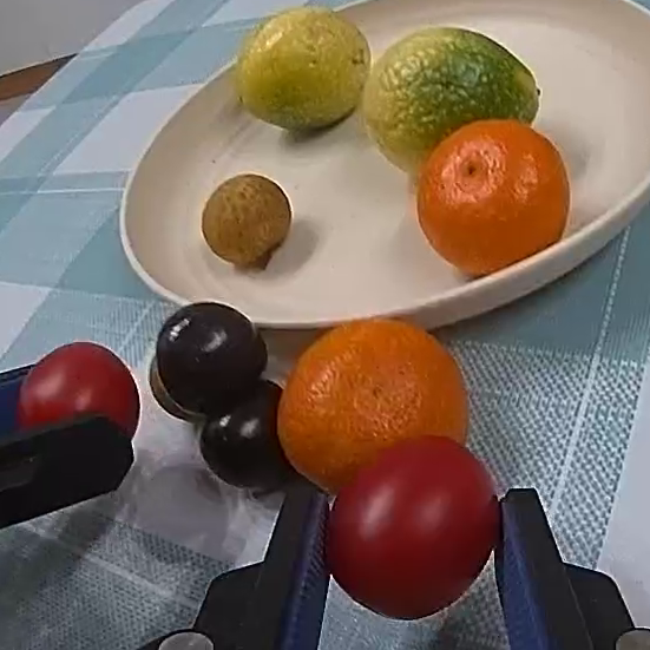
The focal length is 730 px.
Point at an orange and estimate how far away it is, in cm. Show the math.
Location: (365, 387)
Edge pixels: (277, 432), (455, 361)
Span in pixels = √((455 − 277)² + (432 − 361)²) = 192 px
True span ≈ 4.0 cm
Distance from the camera = focal length × true span ÷ span in pixels = 730 × 4.0 ÷ 192 = 15.2 cm
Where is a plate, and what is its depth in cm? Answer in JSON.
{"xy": [608, 63], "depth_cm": 24.4}
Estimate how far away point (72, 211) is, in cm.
30.5
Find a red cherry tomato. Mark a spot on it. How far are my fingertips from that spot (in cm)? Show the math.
Where the fingertips would meet: pixel (415, 539), depth ≈ 12.9 cm
Red cherry tomato: pixel (411, 536), depth ≈ 10.9 cm
Forward = object depth − fingertip depth = 10.9 − 12.9 = -2.0 cm
Right of the fingertips ≈ -0.1 cm
Down from the fingertips ≈ -0.6 cm
Straight-line distance = √(forward² + right² + down²) = √((-2.0)² + (-0.1)² + (-0.6)²) = 2.1 cm
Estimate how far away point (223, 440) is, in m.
0.163
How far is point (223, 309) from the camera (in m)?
0.166
